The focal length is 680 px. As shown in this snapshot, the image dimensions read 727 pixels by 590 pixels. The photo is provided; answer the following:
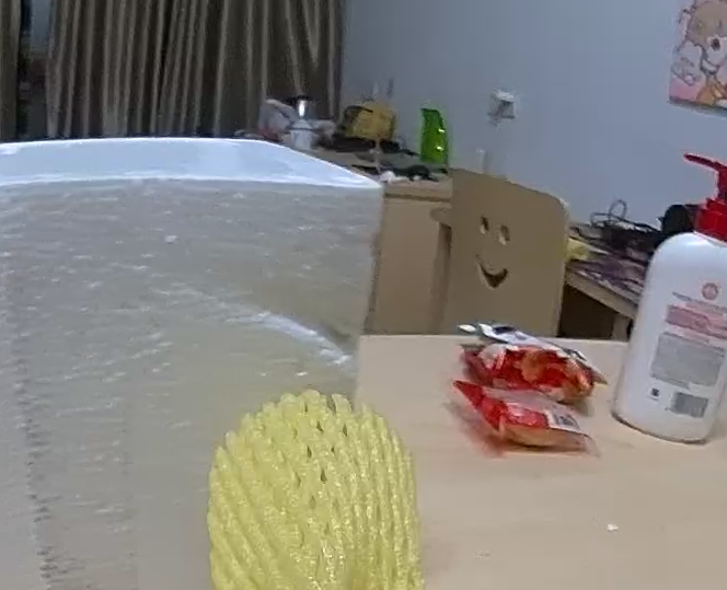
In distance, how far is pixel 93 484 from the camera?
0.187m

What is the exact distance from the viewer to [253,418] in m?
0.157

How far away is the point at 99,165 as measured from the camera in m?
0.307

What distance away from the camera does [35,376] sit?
171mm

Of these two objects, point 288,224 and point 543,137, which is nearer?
point 288,224

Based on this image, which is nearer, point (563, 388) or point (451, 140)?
point (563, 388)

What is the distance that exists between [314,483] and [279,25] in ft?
12.161

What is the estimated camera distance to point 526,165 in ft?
6.794

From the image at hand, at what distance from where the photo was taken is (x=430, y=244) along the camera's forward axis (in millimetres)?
1784

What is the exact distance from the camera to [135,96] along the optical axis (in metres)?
3.263

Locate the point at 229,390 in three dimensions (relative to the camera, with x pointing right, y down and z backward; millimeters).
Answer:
(-39, 27, -194)

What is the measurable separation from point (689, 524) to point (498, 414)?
131mm

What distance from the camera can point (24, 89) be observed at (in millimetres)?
3225

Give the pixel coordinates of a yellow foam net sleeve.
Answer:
(316, 535)

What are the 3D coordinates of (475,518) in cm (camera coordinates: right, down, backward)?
(5.7, 10.8, -31.7)

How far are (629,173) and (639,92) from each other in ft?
0.722

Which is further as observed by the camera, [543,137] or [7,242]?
[543,137]

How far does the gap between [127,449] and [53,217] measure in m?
0.073
